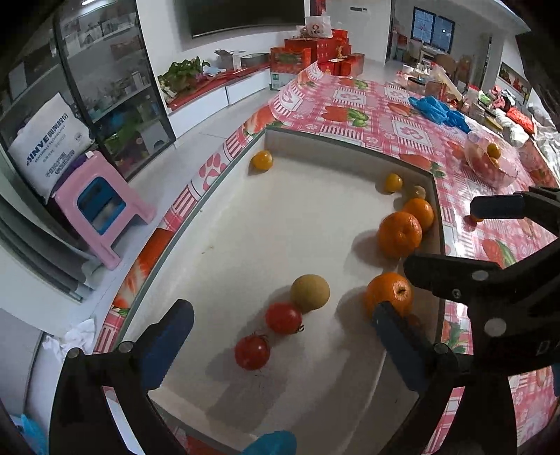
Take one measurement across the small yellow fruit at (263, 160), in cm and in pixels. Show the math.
Real size ≈ 2.5 cm
Edges: (254, 168), (271, 154)
Apparent size = √((271 - 254)² + (168 - 154)²) = 22 px
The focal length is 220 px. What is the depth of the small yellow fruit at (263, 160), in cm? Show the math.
Depth = focal length · real size / apparent size = 220 · 2.5 / 22 = 25.0 cm
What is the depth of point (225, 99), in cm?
141.4
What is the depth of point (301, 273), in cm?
17.6
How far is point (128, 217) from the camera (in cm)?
81.8
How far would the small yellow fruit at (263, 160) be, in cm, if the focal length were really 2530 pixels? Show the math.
Depth = focal length · real size / apparent size = 2530 · 2.5 / 22 = 287.5 cm
